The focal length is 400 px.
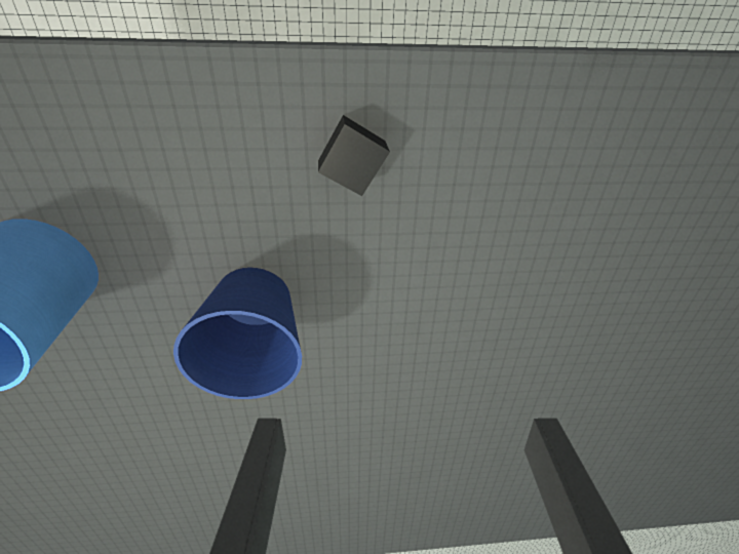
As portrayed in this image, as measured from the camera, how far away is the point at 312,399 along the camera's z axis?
17.43 inches

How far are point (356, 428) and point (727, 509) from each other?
0.728 metres

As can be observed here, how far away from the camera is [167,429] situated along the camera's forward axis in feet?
1.471

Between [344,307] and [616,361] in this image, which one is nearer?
[344,307]

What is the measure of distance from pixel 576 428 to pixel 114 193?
57.3cm

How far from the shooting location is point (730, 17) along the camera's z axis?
1111 millimetres

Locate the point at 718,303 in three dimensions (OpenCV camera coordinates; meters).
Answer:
(0.363, 0.027, 0.416)

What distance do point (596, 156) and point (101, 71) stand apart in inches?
13.86

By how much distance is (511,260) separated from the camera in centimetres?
36.1

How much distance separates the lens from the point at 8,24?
972 mm

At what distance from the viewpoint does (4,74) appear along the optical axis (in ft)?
0.808

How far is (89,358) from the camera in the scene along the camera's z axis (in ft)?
1.247

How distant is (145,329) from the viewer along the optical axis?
1.204 ft

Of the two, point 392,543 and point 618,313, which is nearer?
point 618,313

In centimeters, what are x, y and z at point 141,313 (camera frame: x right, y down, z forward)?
(-20.3, 3.2, 35.6)

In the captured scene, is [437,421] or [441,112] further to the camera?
[437,421]

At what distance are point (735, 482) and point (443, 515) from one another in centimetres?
48.4
